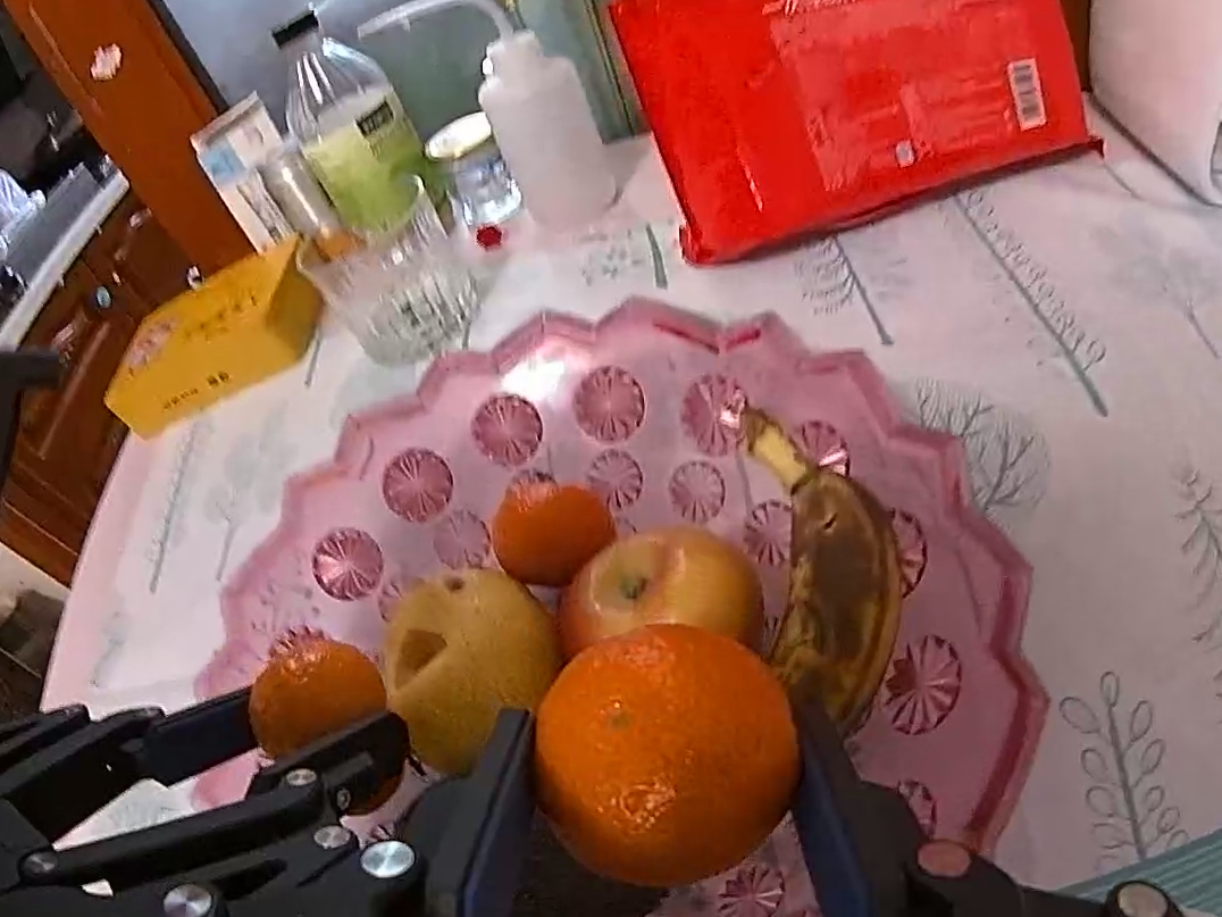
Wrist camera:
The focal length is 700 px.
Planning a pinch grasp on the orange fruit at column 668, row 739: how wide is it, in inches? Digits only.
1.6
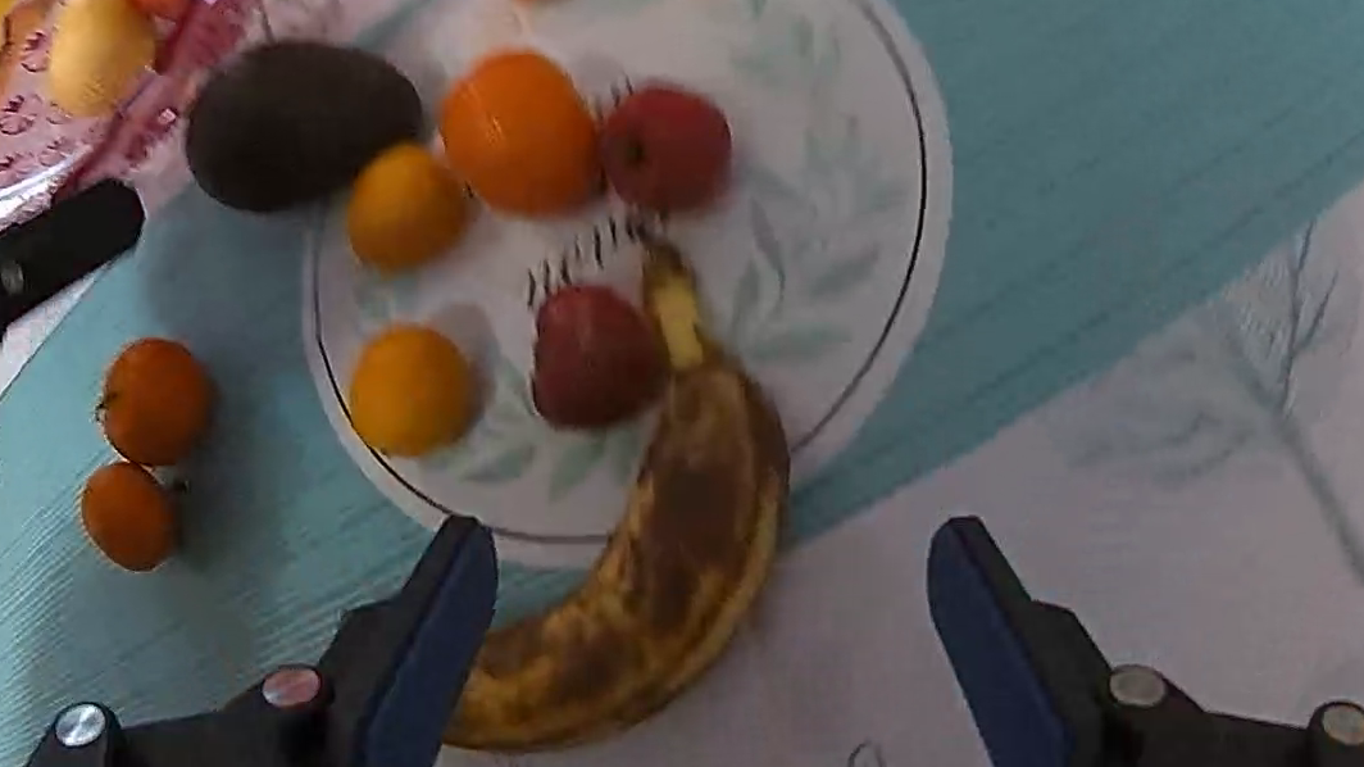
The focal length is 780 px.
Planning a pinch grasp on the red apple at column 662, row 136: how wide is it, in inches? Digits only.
1.2
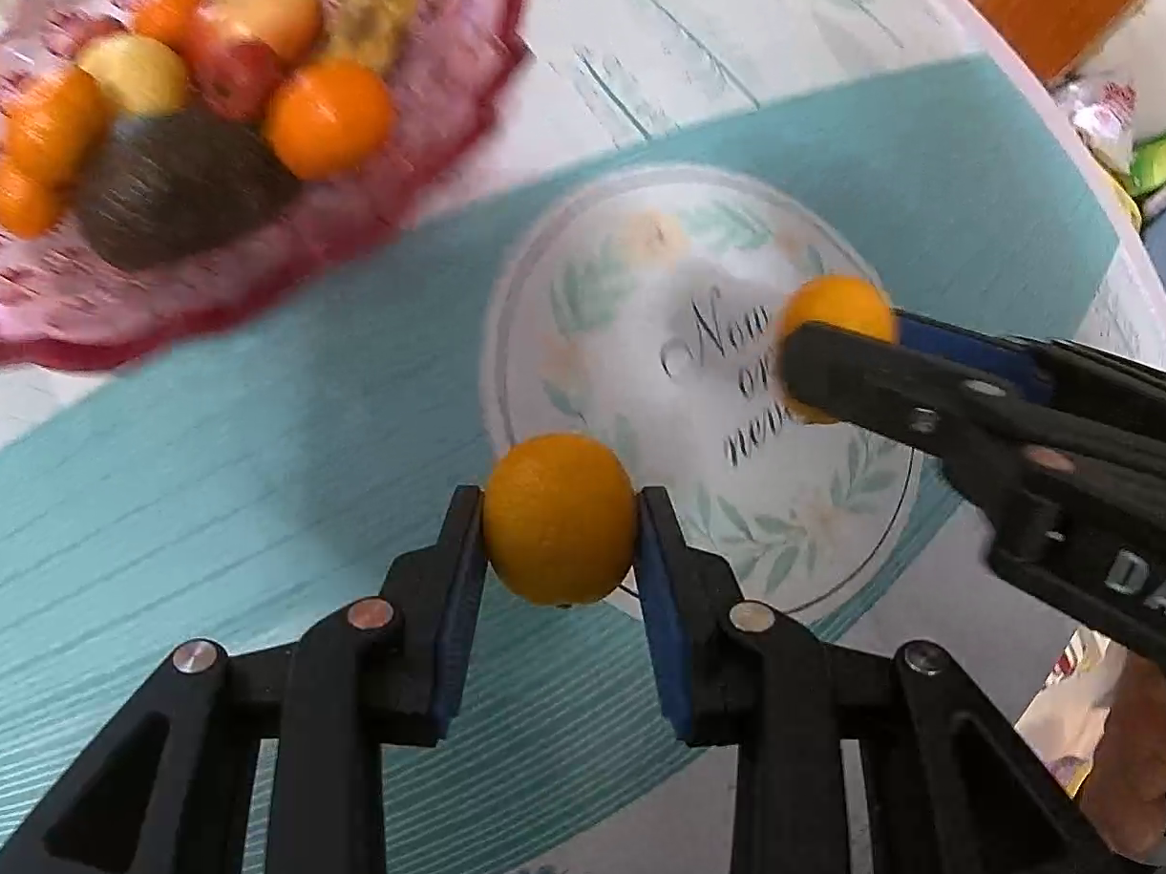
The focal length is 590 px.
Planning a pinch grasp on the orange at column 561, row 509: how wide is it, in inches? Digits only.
1.2
